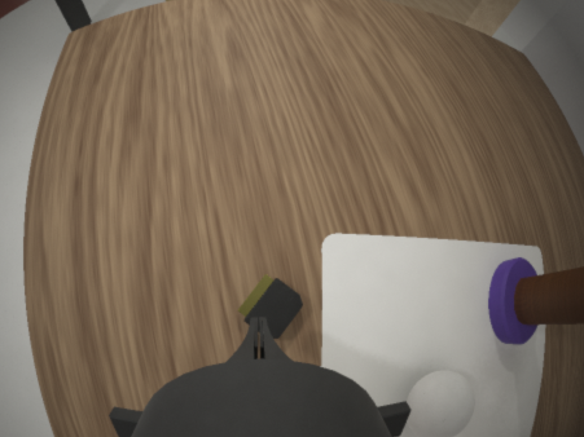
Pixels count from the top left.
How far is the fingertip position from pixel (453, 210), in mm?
217

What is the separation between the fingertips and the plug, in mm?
30

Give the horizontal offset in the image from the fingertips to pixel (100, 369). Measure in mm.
left by 123

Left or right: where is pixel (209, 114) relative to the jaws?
left

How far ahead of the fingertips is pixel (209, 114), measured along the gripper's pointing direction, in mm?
102

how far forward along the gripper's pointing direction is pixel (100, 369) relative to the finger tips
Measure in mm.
11

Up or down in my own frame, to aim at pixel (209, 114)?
up

